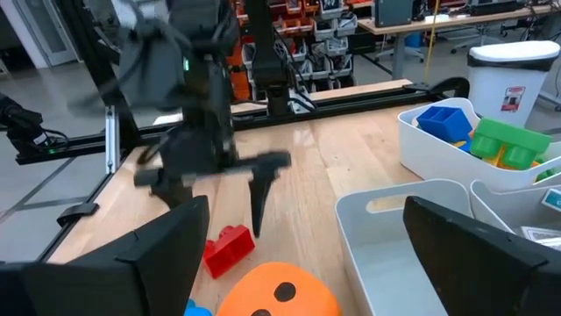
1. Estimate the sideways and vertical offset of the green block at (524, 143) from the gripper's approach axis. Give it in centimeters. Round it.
Shift 26 centimeters right and 4 centimeters down.
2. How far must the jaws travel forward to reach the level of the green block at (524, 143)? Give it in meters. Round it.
0.20 meters.
